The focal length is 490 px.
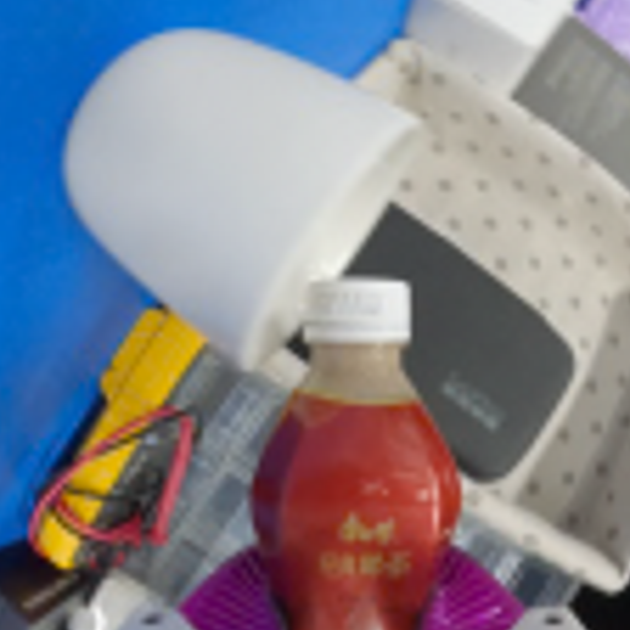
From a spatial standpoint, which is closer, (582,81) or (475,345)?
(475,345)

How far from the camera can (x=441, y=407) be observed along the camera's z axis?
10.50 inches

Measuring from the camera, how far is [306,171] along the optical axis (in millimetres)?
100

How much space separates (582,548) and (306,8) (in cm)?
34.6

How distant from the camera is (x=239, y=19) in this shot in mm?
161

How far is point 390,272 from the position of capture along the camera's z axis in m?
0.283

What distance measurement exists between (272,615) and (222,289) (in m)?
0.075

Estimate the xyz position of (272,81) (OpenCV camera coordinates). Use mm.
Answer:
(-11, -56, 109)

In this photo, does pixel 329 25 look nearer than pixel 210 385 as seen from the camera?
Yes

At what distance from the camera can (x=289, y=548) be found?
9.9 centimetres

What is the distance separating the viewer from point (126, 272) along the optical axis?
220mm

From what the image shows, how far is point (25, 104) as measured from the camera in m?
0.102

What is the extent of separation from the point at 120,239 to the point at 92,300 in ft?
0.306

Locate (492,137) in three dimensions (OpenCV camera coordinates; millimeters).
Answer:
(134, -139, 345)

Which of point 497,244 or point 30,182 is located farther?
point 497,244

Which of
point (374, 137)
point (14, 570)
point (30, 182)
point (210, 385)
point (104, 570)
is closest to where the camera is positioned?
point (374, 137)

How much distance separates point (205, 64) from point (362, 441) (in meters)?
0.099

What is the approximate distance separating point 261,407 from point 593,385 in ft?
0.873

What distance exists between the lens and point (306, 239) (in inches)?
3.92

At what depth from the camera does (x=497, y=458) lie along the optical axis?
26.1cm

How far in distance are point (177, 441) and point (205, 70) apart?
23.7cm

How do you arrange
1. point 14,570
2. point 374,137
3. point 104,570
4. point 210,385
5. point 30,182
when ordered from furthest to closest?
point 210,385
point 104,570
point 14,570
point 30,182
point 374,137

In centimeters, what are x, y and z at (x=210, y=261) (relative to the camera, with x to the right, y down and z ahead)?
(-2.4, -1.2, 11.0)
